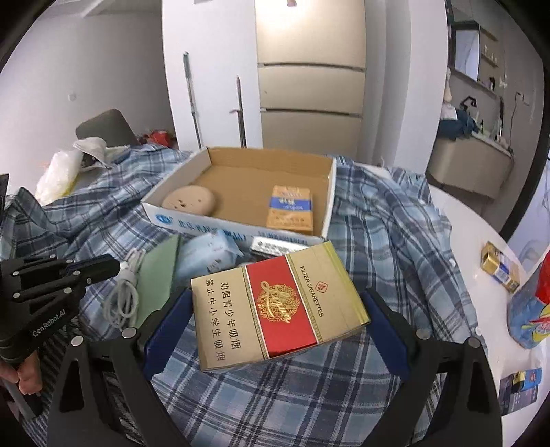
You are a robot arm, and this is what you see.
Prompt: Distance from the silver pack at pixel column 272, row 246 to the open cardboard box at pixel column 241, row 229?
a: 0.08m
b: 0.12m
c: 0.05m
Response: c

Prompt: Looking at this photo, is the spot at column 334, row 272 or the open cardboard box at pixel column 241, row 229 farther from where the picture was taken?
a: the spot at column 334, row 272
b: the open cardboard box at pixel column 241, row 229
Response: b

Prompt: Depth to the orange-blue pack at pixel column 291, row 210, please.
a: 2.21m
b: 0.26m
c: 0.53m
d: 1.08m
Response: b

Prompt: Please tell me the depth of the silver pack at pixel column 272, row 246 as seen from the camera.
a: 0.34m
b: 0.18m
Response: b

